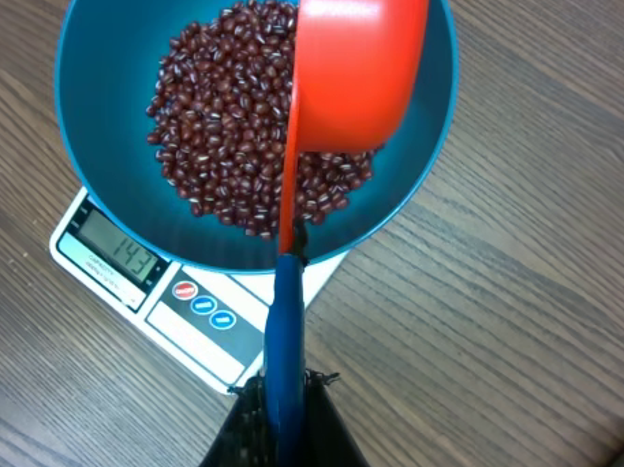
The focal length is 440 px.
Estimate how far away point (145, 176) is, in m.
0.214
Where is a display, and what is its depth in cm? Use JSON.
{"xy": [111, 242], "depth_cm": 26.8}
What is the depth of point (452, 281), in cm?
26.8
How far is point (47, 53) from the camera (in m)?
0.295
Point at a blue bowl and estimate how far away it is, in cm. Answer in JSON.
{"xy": [116, 32], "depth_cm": 20.9}
